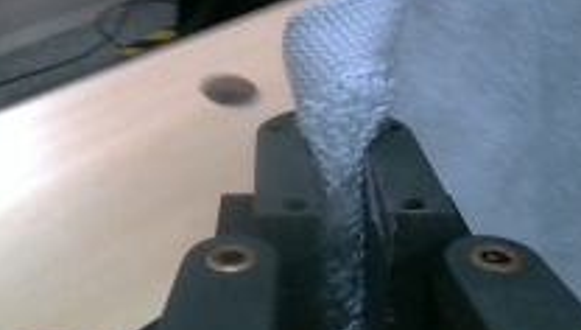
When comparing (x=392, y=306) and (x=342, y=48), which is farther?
(x=342, y=48)

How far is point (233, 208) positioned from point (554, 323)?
48mm

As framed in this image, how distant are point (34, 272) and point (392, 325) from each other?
12.40 inches

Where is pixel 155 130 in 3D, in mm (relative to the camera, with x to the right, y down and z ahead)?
(-106, -27, 468)

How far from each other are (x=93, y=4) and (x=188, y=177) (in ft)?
5.579

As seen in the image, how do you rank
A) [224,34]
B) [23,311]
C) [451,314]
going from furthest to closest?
[224,34] > [23,311] > [451,314]

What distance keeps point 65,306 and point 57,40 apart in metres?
1.607

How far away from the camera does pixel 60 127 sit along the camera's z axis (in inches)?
17.75

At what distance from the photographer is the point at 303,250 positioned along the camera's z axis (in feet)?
0.273

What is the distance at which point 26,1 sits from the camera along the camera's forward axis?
176.6cm

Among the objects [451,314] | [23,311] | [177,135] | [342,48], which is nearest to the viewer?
[451,314]

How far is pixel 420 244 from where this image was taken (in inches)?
3.20

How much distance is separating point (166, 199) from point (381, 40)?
31.1 centimetres

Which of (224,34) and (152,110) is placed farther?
(224,34)

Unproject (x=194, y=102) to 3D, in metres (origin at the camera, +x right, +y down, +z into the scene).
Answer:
(-0.081, -0.053, 0.503)

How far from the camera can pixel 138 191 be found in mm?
415

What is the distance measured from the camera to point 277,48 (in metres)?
0.593

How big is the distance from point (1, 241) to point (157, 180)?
0.108 metres

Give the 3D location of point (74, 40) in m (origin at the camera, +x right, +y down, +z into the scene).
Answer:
(-0.654, -0.375, 1.787)

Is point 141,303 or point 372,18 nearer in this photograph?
point 372,18

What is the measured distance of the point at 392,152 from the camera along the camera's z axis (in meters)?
0.099

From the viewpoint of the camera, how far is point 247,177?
1.455ft

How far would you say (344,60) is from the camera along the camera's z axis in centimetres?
11.8
